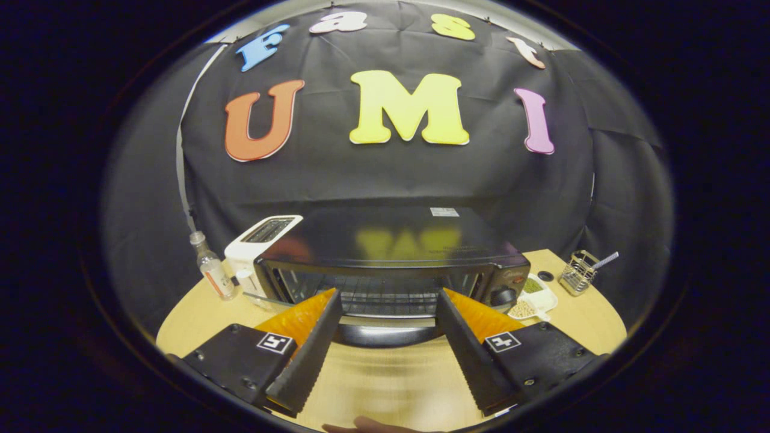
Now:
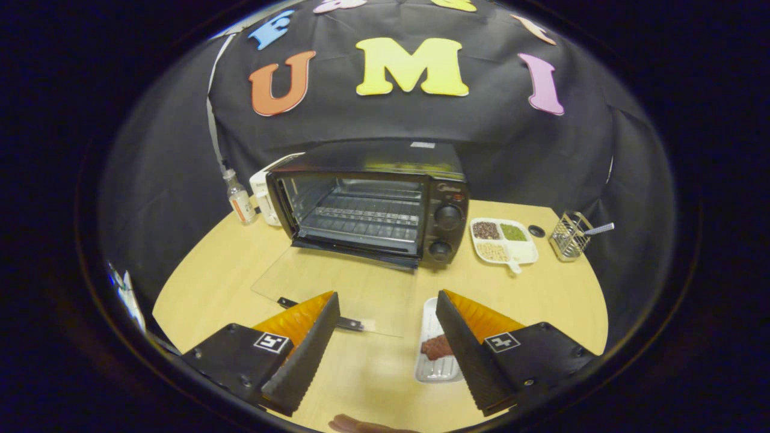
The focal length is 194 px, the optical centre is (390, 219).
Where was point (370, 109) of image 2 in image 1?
[364, 160]
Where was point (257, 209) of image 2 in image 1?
[235, 280]
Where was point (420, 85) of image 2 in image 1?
[420, 133]
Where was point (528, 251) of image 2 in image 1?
[548, 298]
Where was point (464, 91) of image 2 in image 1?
[465, 139]
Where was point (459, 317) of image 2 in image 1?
on the gripper
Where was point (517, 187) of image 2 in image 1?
[515, 235]
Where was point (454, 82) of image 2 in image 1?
[455, 129]
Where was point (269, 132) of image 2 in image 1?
[243, 183]
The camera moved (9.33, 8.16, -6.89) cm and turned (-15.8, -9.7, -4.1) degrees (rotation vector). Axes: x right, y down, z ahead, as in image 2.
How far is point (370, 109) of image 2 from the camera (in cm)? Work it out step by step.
Same point in image 1: (364, 160)
Lens distortion: too large to triangulate
Depth ~ 52.4 cm
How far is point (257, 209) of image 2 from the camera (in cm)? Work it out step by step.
Same point in image 1: (235, 280)
Lens distortion: too large to triangulate
Depth ~ 56.2 cm
